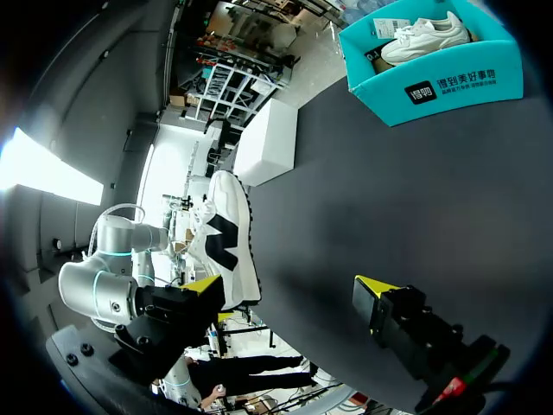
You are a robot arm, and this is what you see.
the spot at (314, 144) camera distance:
0.60 m.
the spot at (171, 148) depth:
3.76 m.
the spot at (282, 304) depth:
0.63 m.
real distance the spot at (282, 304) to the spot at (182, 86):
4.25 m.
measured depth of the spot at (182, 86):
2.65 m.
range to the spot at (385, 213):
0.36 m.
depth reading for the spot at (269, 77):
2.70 m.
